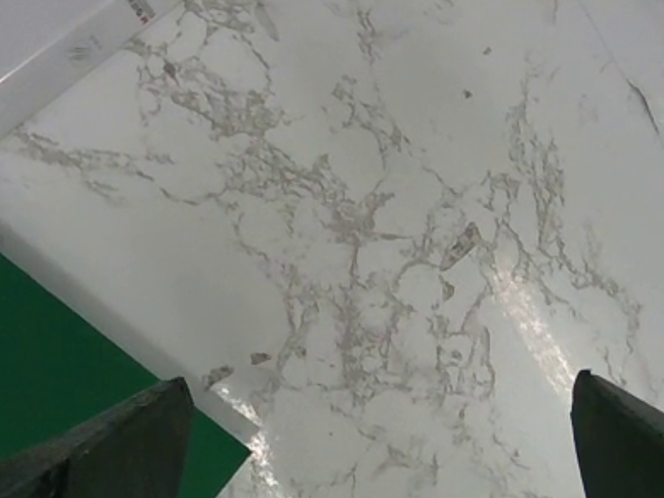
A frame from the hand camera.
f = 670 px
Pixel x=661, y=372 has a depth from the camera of 31 cm.
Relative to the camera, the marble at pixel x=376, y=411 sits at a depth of 31 cm.
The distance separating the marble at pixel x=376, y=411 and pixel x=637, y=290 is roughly 14 cm.
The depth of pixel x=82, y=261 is 30 cm.
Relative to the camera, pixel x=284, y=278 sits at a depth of 31 cm.
